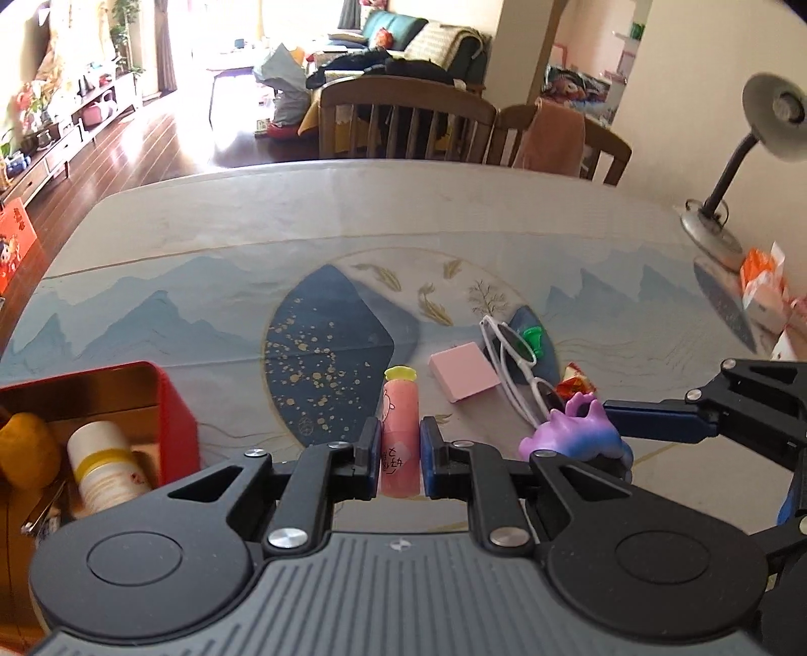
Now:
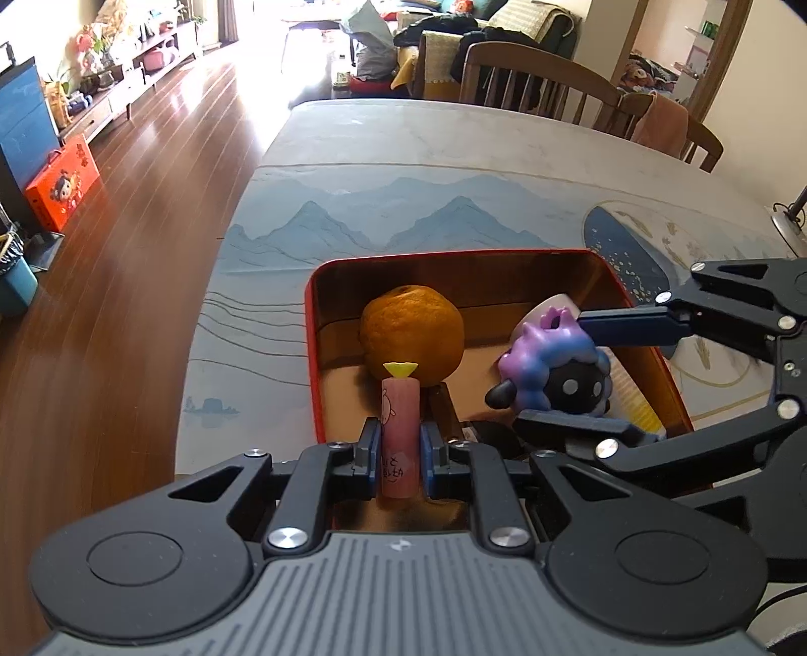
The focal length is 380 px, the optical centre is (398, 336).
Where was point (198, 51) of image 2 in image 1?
[137, 102]
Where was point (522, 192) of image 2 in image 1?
[229, 269]
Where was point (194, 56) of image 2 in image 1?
[134, 107]
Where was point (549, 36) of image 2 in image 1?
[456, 60]
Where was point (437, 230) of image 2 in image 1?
[122, 332]
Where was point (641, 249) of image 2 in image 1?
[366, 311]
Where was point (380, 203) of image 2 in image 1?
[95, 309]
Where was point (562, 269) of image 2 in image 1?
[136, 380]
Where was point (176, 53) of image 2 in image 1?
[114, 106]
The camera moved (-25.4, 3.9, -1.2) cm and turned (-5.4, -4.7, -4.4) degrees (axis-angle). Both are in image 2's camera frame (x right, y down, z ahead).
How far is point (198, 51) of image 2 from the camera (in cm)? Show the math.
Same point in image 1: (137, 102)
Lens distortion: too large to triangulate
Estimated depth ~ 267.7 cm
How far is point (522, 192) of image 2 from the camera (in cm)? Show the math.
Same point in image 1: (229, 269)
Lens distortion: too large to triangulate
Estimated depth ~ 35.2 cm
